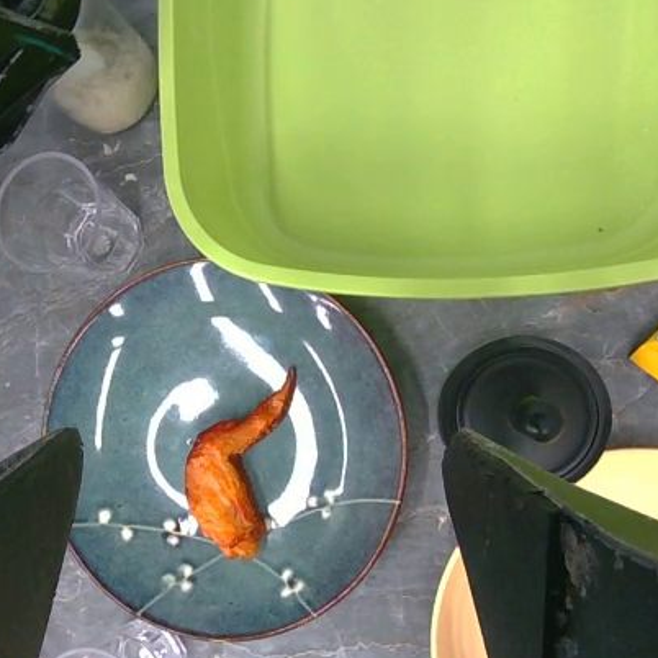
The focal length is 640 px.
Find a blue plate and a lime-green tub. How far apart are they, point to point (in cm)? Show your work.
Blue plate: at (193, 342), depth ≈ 37.7 cm
Lime-green tub: at (452, 136), depth ≈ 35.2 cm
Difference across the image ≈ 18.4 cm
Depth difference = 37.7 − 35.2 = 2.5 cm
Total distance = √(difference across the image² + depth difference²) = √(18.4² + 2.5²) = 18.6 cm
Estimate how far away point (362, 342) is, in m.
0.34
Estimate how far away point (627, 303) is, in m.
0.33
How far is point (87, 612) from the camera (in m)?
0.40
